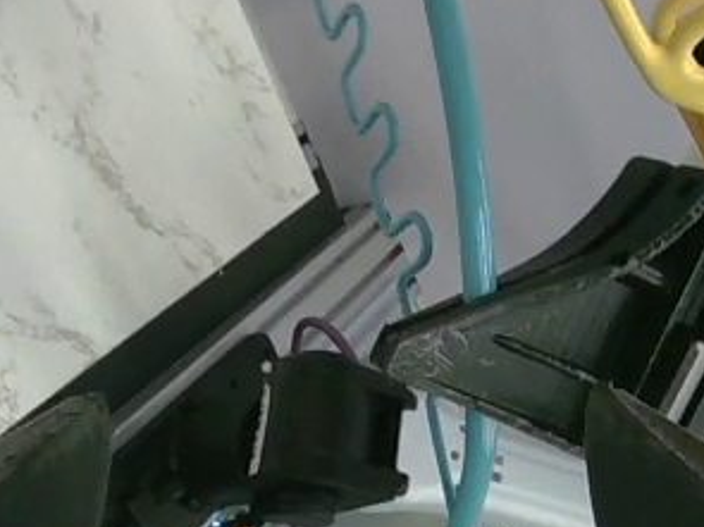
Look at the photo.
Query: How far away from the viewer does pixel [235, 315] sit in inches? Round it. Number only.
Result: 25
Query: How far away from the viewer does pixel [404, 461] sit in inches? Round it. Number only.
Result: 20
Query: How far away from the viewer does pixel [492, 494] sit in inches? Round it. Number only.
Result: 20
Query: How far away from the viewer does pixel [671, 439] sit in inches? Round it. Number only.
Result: 5
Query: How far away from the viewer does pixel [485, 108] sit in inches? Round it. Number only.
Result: 29
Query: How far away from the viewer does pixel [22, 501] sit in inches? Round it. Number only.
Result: 4
